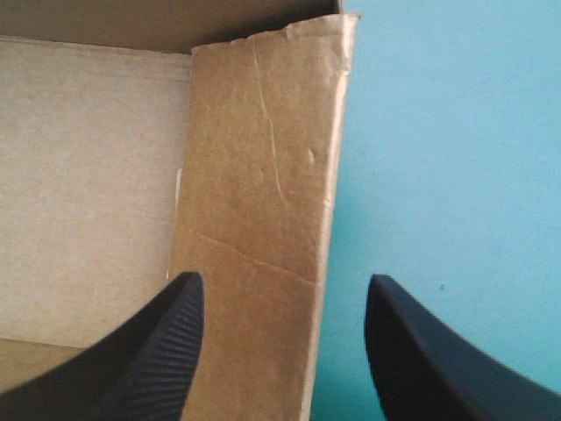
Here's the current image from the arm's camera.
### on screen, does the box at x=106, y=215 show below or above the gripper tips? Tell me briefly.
The box at x=106, y=215 appears above the gripper tips in the shot.

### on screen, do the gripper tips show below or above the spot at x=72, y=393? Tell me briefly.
The gripper tips appear above the spot at x=72, y=393 in the photo.

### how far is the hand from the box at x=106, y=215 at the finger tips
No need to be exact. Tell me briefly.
Around 16 centimeters to the box.

